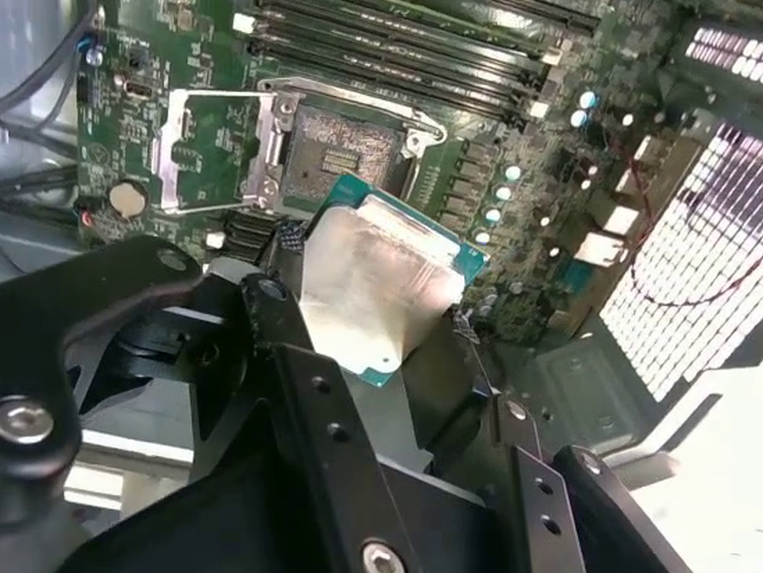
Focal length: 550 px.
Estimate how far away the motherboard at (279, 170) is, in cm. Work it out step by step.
Real span ≈ 30.1 cm
Edges: (79, 170), (624, 170)
Span in pixels = 624 - 79 = 545 px
Distance = focal length × real span / span in pixels = 550 × 30.1 / 545 = 30.4 cm
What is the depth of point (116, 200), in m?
0.315
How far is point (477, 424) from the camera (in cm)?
11.8
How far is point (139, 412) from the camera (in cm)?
24.1
